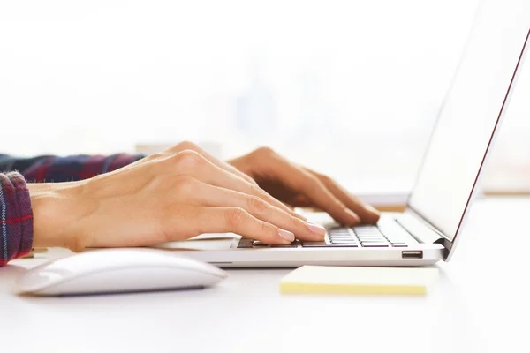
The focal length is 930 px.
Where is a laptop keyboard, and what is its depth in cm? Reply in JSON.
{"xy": [342, 240], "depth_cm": 59.4}
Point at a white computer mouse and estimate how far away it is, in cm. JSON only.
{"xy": [117, 273], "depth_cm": 48.0}
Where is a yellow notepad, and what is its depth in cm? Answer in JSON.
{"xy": [359, 280], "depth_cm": 49.5}
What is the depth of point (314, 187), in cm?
72.7
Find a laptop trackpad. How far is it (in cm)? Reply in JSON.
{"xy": [202, 242], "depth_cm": 62.8}
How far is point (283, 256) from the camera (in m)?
0.55
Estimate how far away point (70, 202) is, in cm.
59.1
